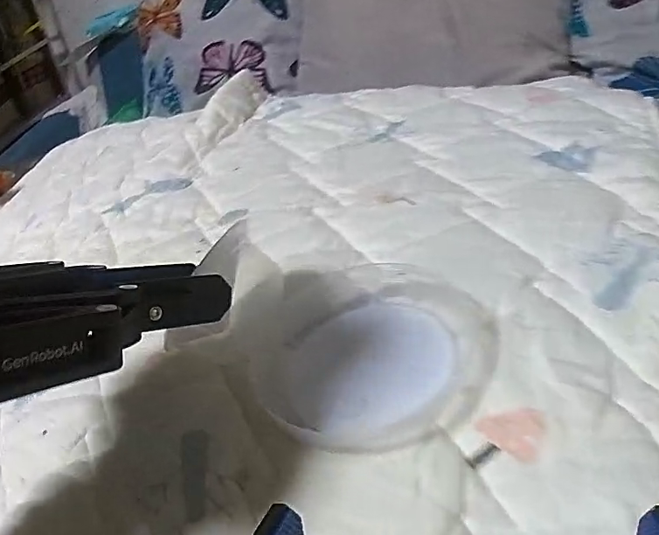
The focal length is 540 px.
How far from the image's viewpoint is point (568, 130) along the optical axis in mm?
352

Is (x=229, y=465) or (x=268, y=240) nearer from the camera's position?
(x=229, y=465)

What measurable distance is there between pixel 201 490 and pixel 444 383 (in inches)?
4.27

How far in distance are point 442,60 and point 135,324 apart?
94.2 centimetres

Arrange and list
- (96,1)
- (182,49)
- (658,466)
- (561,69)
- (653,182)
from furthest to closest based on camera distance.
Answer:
(96,1), (182,49), (561,69), (653,182), (658,466)

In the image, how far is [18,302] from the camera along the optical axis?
149mm

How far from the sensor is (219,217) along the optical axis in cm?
37.2

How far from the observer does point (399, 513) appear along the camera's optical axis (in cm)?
16.9

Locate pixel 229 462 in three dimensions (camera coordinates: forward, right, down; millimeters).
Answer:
(208, -43, 77)

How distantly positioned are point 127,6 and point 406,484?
1.827m

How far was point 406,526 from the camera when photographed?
16.4cm

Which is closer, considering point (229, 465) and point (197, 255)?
point (229, 465)

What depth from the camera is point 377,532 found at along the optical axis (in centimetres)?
16.6

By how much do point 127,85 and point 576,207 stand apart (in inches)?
63.78

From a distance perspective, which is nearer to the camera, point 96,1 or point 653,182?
point 653,182

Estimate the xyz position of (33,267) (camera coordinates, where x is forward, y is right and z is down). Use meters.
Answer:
(0.209, -0.129, -0.006)

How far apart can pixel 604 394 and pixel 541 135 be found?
0.229m

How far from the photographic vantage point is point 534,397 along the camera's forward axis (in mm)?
189

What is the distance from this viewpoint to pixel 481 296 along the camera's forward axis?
0.241 m

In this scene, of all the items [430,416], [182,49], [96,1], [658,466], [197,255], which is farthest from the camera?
[96,1]

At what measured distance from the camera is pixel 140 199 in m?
0.439

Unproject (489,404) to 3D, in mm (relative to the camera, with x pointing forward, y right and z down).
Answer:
(193, 60, 52)

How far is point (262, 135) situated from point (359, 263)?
233mm
